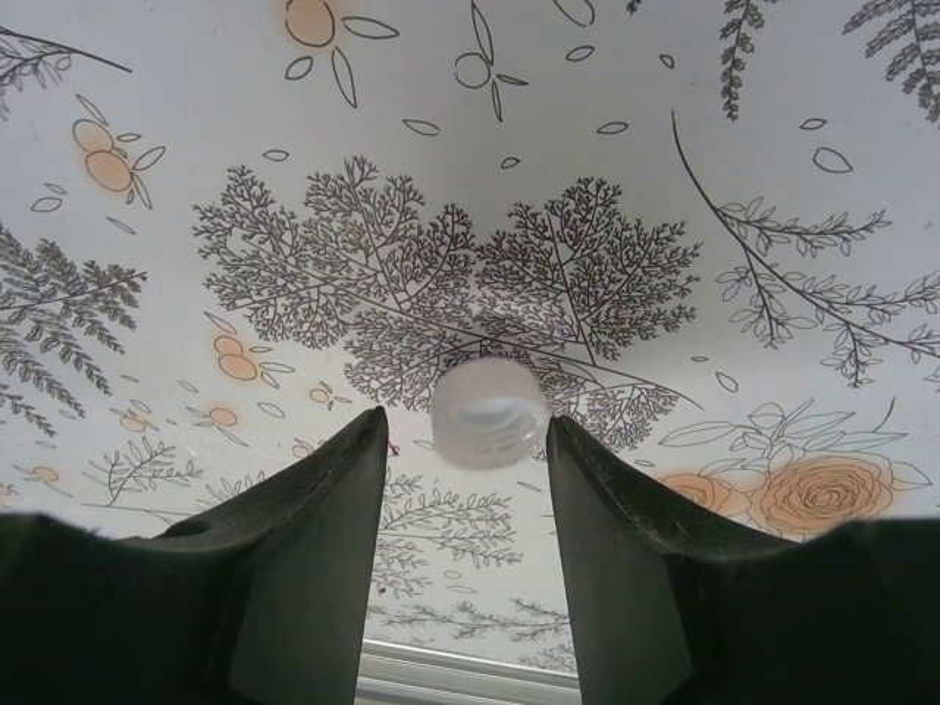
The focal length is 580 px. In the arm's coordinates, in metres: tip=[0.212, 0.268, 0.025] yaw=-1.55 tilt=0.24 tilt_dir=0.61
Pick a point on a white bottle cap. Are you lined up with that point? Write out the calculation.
White bottle cap: pixel (491, 414)
Where the gripper would land: (468, 413)
Gap right in the image ≈ 0.006 m
Gap up in the image ≈ 0.000 m
Image right, in the arm's axes = (cos(yaw), sin(yaw)) = (cos(-1.55), sin(-1.55)) = (0.021, -1.000)
Image up, in the arm's axes = (-sin(yaw), cos(yaw)) = (1.000, 0.021)
Move = gap right × image right + gap up × image up = 0.006 × (0.021, -1.000) + 0.000 × (1.000, 0.021) = (0.000, -0.006) m
Target = tip + move = (0.212, 0.268) + (0.000, -0.006) = (0.212, 0.262) m
Length of the move = √(0.000² + (-0.006)²) = 0.006 m
Lined up (within 0.02 m)? 0.006 < 0.02, so yes
